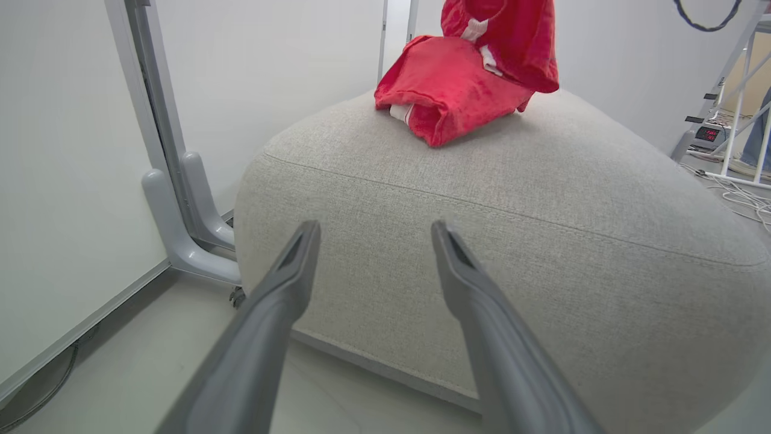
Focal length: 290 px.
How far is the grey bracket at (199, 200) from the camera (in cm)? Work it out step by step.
True size ≈ 18.7 cm
Opposite edges: (181, 157), (220, 246)
Size in the image = √((220 - 181)² + (246 - 157)²) = 97 px
Distance from the camera = focal length · true size / size in the image = 290 · 18.7 / 97 = 55.9 cm
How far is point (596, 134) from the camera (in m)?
0.360
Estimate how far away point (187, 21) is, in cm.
45.8
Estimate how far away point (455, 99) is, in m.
0.280
